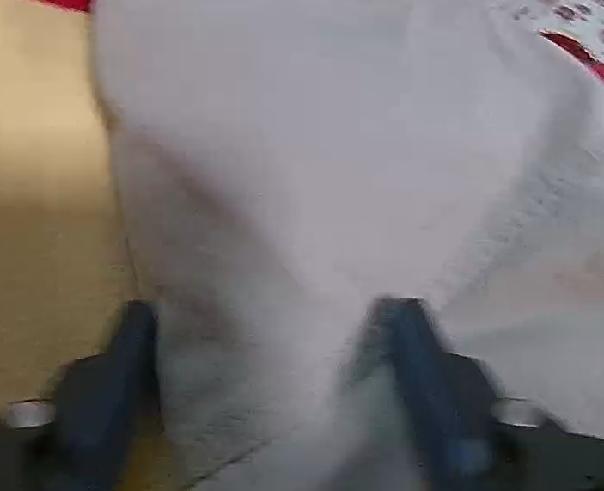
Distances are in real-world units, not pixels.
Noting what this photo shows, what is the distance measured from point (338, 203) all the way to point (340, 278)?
2.2cm

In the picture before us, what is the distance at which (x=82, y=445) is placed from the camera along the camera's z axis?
0.074m

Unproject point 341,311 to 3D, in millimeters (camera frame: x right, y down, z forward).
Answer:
(9, 16, 124)

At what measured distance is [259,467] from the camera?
4.15 inches

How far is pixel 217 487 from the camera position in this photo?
103 millimetres

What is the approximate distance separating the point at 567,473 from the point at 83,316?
0.379 ft

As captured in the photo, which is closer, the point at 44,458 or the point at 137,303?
the point at 44,458

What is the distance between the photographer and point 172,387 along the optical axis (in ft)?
0.375

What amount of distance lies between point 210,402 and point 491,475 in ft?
0.206

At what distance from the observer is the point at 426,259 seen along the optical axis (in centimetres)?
13.7

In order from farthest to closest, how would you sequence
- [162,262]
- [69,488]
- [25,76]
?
[25,76], [162,262], [69,488]

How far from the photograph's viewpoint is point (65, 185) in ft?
0.493

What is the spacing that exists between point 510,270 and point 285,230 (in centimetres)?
6.3

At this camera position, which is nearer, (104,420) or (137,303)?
(104,420)

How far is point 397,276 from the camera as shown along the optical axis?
133 mm

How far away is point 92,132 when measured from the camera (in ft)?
0.551

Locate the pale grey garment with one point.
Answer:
(320, 158)

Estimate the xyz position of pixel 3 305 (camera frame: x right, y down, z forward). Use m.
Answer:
(-0.075, 0.017, 0.119)
